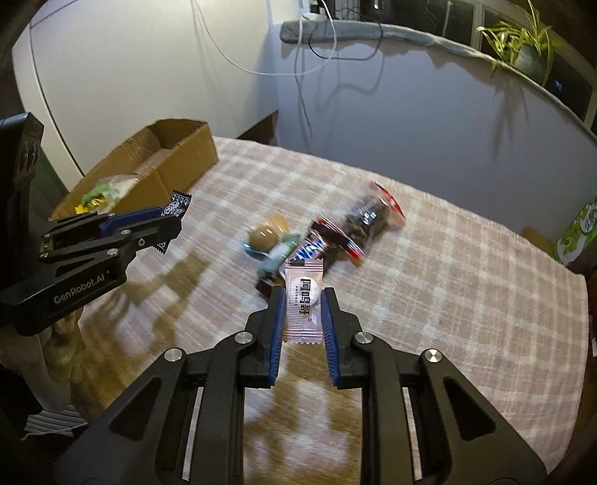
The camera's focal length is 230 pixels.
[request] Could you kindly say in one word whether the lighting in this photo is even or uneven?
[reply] Uneven
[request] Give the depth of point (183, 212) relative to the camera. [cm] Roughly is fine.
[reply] Estimated at 16 centimeters.
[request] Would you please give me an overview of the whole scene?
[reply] A table covered with a pale checked cloth holds a small group of wrapped snacks, with an open cardboard box at the left. Two black grippers reach in, one from the bottom and one from the left, each holding a small packet. Behind the table are a plain wall, a hanging white cable and a potted plant by the window.
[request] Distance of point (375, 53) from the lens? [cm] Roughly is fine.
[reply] That's 43 centimeters.
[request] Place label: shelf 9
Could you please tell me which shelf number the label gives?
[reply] Shelf 9
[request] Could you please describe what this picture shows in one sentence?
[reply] A black gripper holds a small pink wrapped packet above a table with a checked cloth, where several other wrapped snacks are lying.
